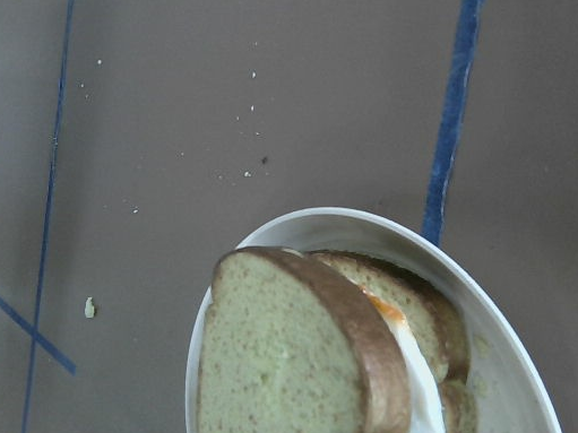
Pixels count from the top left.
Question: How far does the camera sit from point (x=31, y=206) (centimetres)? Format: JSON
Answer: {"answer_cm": 54.4}

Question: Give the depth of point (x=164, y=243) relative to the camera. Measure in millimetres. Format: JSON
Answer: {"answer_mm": 369}

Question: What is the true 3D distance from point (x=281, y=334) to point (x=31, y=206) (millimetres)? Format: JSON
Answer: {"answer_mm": 466}

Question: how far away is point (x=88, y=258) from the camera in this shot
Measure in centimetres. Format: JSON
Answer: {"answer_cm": 45.2}

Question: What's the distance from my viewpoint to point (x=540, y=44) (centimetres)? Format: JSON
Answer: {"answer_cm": 18.9}

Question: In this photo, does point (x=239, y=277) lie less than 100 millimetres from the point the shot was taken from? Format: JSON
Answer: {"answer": false}

